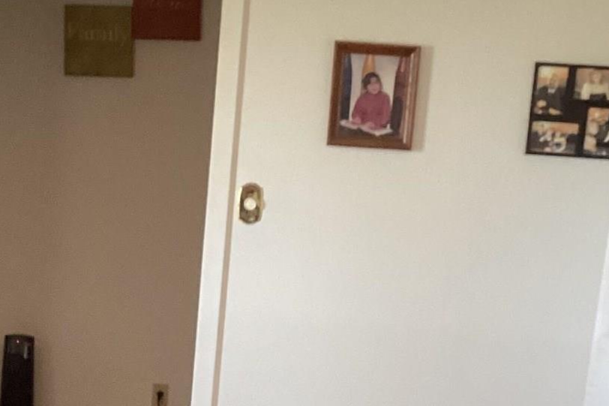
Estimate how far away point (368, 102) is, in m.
4.740
